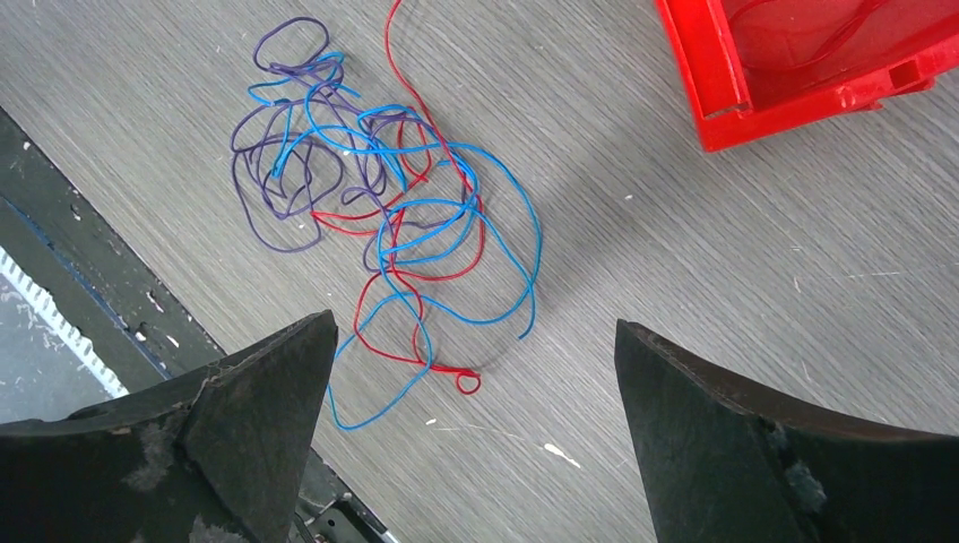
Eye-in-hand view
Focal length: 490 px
the red bin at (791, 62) approach depth from the gripper tips: 14 cm
the red bin left-right relation to gripper: right
